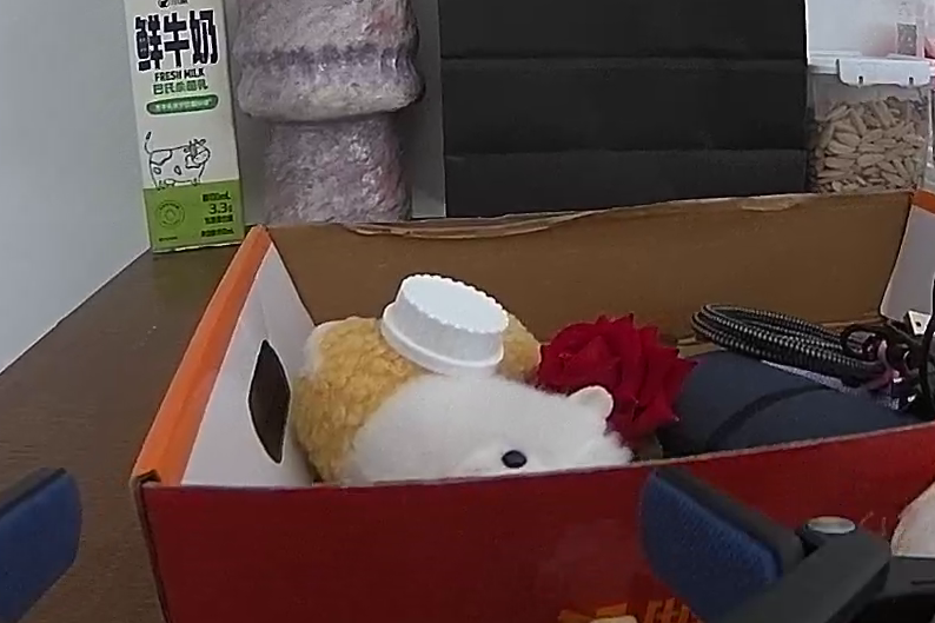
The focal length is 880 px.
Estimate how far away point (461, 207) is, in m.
0.593
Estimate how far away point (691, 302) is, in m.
0.397
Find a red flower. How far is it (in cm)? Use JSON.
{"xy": [619, 353], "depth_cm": 28.1}
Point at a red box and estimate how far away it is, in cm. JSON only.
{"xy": [306, 598], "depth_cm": 18.0}
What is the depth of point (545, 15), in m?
0.559
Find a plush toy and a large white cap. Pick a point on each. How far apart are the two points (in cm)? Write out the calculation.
Plush toy: pixel (424, 391), depth ≈ 26.1 cm
Large white cap: pixel (437, 322), depth ≈ 26.7 cm
Gap across the image ≈ 2.1 cm
Depth gap = 26.7 - 26.1 = 0.6 cm
Straight-line distance = √(gap across the image² + depth gap²) = √(2.1² + 0.6²) = 2.2 cm
